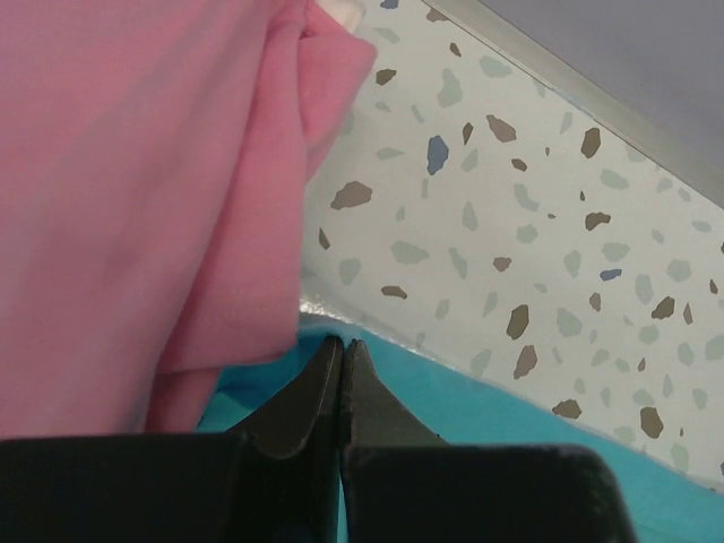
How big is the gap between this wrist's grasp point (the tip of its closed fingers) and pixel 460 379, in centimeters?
10.6

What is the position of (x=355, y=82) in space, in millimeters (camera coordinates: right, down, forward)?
(-5, -68, 154)

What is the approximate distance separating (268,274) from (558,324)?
18.7 cm

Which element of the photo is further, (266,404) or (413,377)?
(413,377)

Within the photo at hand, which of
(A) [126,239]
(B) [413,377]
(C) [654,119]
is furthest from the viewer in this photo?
(C) [654,119]

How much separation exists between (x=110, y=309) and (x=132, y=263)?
0.042 feet

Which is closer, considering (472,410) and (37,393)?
(37,393)

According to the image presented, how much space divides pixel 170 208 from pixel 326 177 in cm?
11.3

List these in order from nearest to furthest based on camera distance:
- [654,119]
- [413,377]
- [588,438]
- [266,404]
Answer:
[266,404] → [413,377] → [588,438] → [654,119]

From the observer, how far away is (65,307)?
0.348 feet

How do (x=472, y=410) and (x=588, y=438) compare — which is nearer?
(x=472, y=410)

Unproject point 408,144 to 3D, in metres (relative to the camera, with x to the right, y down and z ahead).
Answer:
(0.021, -0.069, 0.233)

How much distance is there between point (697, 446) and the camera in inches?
10.87

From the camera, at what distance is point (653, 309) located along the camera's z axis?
27.1 cm

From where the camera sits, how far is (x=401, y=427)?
7.7 centimetres

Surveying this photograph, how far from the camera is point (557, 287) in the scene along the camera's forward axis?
9.99 inches

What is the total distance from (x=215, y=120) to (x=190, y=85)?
0.036 feet

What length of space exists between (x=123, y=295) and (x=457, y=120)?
0.194m

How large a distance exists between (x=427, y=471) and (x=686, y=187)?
0.328m

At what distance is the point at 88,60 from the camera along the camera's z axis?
0.121 metres

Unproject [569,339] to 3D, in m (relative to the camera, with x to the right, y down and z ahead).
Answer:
(0.116, 0.038, 0.254)

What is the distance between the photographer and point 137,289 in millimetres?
111

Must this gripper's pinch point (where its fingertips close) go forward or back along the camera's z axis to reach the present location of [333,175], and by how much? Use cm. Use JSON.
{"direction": "forward", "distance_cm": 7.4}

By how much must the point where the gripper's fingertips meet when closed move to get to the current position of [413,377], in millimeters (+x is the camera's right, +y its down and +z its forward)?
(30, 27, 74)

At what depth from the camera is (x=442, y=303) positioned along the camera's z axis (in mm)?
235

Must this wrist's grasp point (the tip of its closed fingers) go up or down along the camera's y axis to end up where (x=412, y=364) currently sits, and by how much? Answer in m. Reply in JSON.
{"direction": "down", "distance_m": 0.021}

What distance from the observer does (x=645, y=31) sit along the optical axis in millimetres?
238
